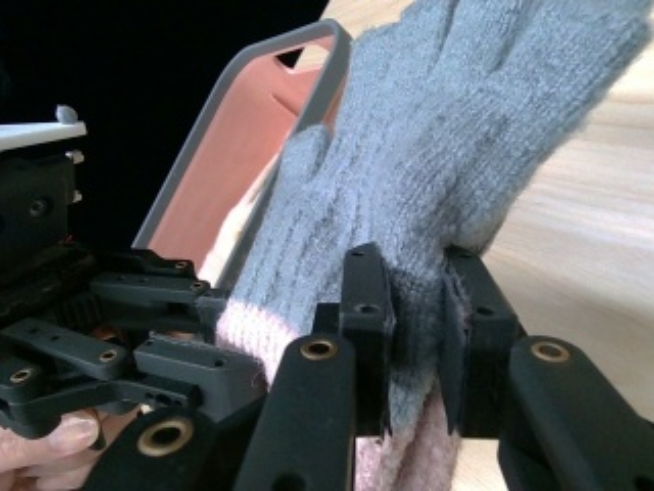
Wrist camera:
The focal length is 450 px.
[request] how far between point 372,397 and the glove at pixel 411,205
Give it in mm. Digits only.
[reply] 43
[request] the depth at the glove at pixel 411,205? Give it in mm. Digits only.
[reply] 97
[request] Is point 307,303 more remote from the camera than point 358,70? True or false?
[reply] false
